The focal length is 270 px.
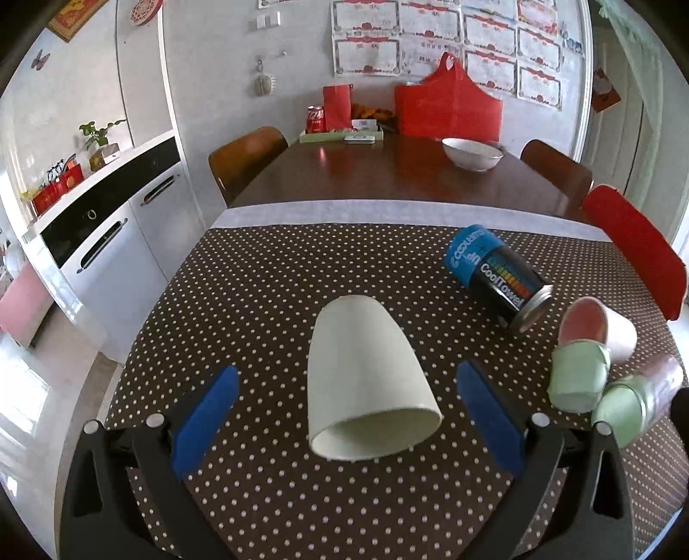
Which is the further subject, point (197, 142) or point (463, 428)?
point (197, 142)

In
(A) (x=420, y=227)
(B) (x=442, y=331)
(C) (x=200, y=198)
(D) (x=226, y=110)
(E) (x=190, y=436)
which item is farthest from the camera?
(C) (x=200, y=198)

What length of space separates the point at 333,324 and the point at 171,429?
121 millimetres

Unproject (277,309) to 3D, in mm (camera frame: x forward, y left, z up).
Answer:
(273, 73, -25)

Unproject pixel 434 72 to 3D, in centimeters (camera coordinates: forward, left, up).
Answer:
(80.9, -37.6, 91.3)

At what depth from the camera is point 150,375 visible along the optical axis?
20.8 centimetres

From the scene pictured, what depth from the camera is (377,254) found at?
0.333 meters

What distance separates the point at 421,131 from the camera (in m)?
0.842

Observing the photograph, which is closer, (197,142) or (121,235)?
(121,235)

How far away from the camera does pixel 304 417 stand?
0.622ft

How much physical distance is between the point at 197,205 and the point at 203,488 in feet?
4.953

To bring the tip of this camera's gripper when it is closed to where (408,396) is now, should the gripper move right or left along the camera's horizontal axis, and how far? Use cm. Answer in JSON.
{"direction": "right", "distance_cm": 3.2}

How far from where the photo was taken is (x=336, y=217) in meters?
0.405

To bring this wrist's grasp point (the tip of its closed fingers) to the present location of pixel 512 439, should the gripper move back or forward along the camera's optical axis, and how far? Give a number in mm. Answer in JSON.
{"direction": "back", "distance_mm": 70}

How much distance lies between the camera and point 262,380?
8.43 inches

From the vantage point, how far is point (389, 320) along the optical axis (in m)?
0.180

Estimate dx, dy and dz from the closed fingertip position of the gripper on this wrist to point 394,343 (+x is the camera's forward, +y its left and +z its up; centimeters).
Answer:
(2.7, -3.0, -0.1)

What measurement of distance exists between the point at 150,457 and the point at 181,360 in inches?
8.35

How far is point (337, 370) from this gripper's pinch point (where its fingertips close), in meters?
0.017

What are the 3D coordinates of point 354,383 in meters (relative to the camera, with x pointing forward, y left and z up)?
(0.131, -0.004, -0.051)

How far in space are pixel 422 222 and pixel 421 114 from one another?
692mm

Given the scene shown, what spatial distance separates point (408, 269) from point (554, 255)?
0.259 m

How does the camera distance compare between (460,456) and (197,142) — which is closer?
(460,456)

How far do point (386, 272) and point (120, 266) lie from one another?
3.575ft

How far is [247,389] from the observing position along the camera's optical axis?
0.678 ft

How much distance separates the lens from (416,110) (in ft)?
2.601

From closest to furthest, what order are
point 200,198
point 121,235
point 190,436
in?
point 190,436, point 121,235, point 200,198
